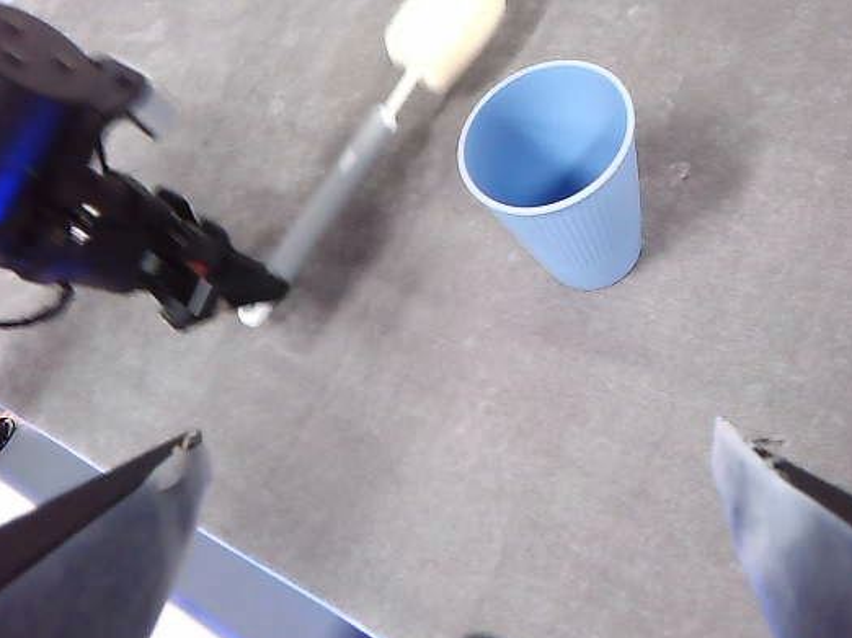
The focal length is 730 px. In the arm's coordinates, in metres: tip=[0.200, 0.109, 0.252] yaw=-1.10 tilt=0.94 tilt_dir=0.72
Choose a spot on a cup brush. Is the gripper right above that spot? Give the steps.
Cup brush: at (366, 141)
Spot straight below the gripper: (634, 625)
Offset right in the image ~ -0.141 m
Offset up in the image ~ 0.302 m
Image right, in the arm's axes = (cos(yaw), sin(yaw)) = (cos(-1.10), sin(-1.10)) = (0.454, -0.891)
Image up, in the arm's axes = (-sin(yaw), cos(yaw)) = (0.891, 0.454)
Move = offset right * image right + offset up * image up = -0.141 * (0.454, -0.891) + 0.302 * (0.891, 0.454) = (0.205, 0.263) m
New position = tip + move = (0.200, 0.109) + (0.205, 0.263) = (0.405, 0.372) m
Length of the move = sqrt(0.205**2 + 0.263**2) = 0.333 m
Lined up (within 0.02 m)? 0.333 >= 0.02, so no
